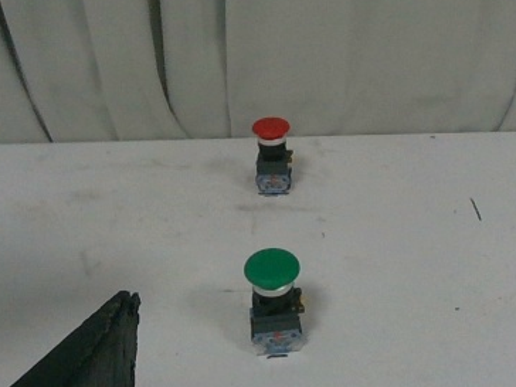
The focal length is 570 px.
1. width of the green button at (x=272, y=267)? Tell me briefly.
To grasp the green button at (x=272, y=267), the gripper must open about 37 mm.
